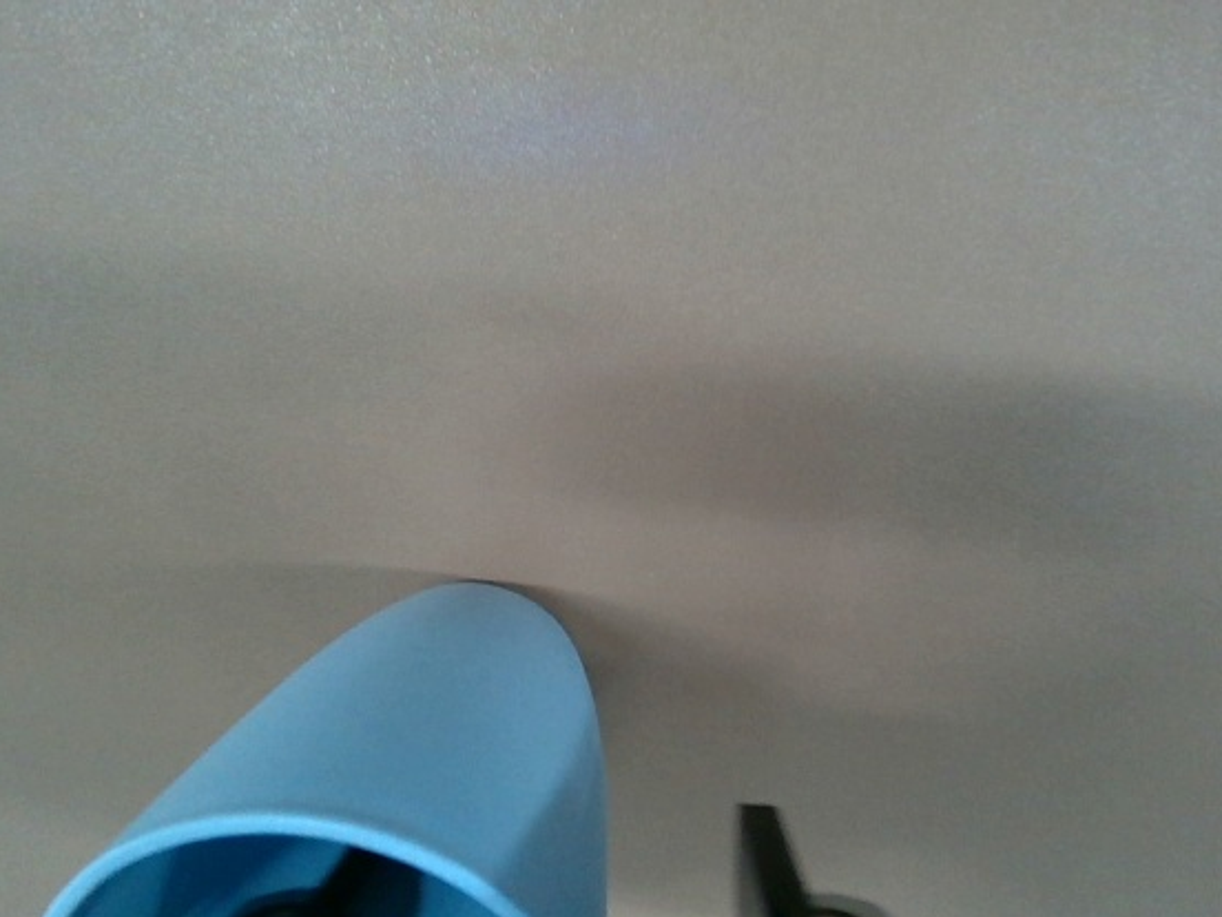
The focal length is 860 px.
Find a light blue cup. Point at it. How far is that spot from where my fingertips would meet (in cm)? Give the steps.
Where the fingertips would meet: at (584, 847), depth ≈ 16.4 cm
Light blue cup: at (430, 743), depth ≈ 12.3 cm
Ahead = object depth - fingertip depth = 12.3 - 16.4 = -4.1 cm
Right of the fingertips ≈ -1.9 cm
Down from the fingertips ≈ -3.0 cm
Distance = sqrt(ahead^2 + right^2 + down^2) = sqrt((-4.1)^2 + (-1.9)^2 + (-3.0)^2) = 5.4 cm
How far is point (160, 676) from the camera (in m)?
0.21
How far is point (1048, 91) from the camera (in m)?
0.16
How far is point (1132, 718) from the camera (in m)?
0.21
